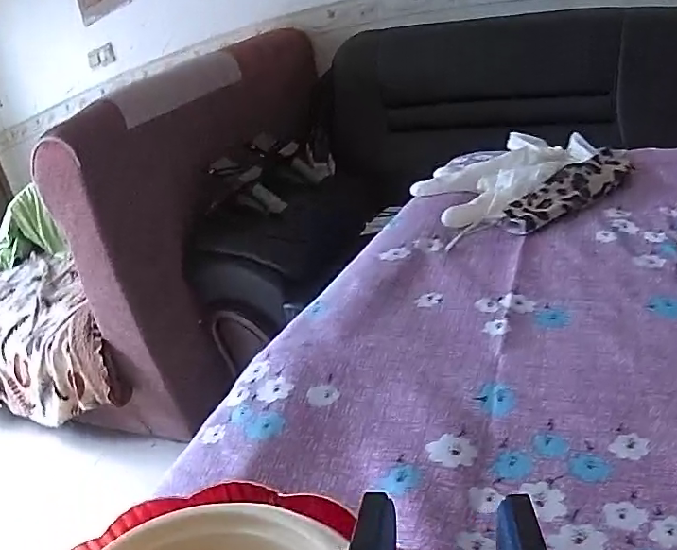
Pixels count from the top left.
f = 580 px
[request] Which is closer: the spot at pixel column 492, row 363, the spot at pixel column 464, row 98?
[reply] the spot at pixel column 492, row 363
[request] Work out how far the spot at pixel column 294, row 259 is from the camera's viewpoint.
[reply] about 1.33 m
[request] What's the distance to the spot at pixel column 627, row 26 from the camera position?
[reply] about 1.24 m
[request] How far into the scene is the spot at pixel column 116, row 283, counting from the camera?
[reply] about 1.28 m
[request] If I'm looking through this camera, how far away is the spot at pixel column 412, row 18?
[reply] about 1.70 m
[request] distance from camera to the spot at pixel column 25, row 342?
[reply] about 1.63 m
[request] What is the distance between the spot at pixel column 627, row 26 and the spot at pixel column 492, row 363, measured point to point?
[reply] about 1.28 m
